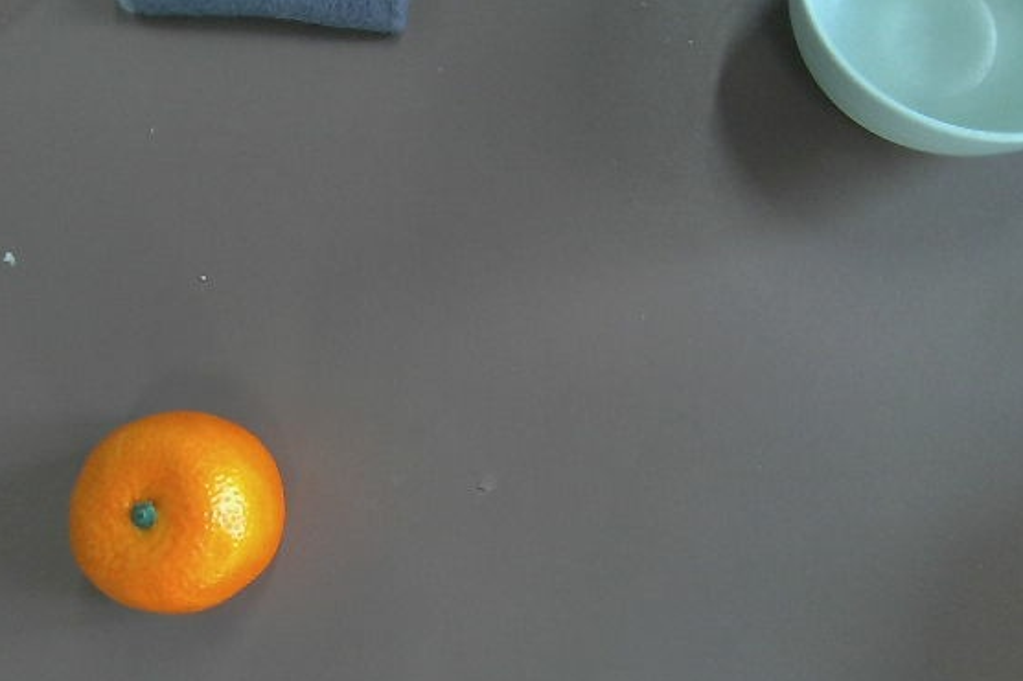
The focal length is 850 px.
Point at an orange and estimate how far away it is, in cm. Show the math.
Location: (179, 510)
Endpoints: (177, 411), (177, 613)
Span in the image = 613 - 411 = 202 px
Physical span ≈ 6.9 cm
Depth = focal length × physical span / span in the image = 850 × 6.9 / 202 = 29.0 cm
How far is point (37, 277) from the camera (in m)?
0.352
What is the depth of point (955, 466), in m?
0.317
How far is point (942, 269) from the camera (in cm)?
32.7
